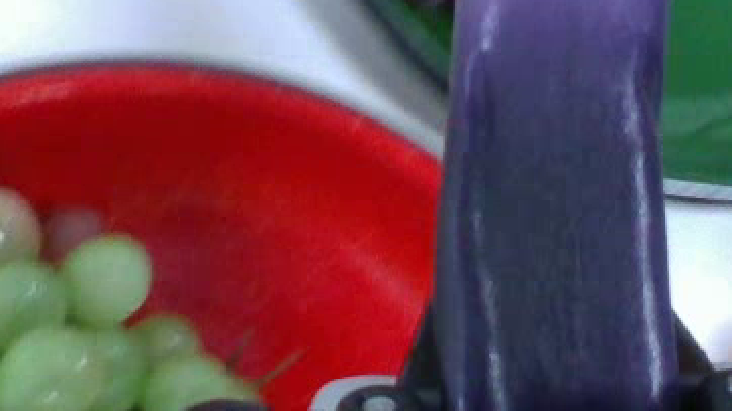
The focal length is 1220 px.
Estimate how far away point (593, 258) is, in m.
0.15
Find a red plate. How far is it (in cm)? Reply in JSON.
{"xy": [284, 211], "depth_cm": 31.9}
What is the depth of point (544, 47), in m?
0.16
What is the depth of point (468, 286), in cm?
15.7
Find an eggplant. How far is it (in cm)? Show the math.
Position in the image: (553, 306)
Edges: (448, 138), (658, 136)
Size in the image = sqrt((658 - 448)^2 + (138 - 136)^2) = 210 px
Physical size: about 2.7 cm
Distance from the camera = focal length * physical size / size in the image = 1220 * 2.7 / 210 = 15.7 cm
